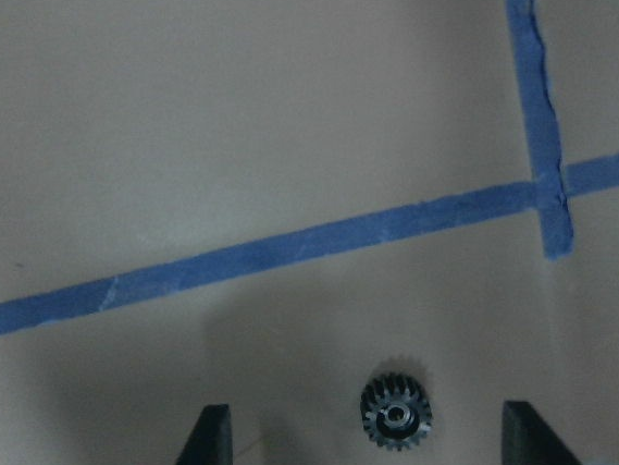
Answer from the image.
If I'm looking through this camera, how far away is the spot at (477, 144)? 15.0cm
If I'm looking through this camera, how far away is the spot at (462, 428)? 16.6cm
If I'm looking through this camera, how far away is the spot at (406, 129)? 15.0cm
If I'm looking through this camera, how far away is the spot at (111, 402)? 16.7cm
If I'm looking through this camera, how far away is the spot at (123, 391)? 16.6cm
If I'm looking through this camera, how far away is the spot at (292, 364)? 16.4cm
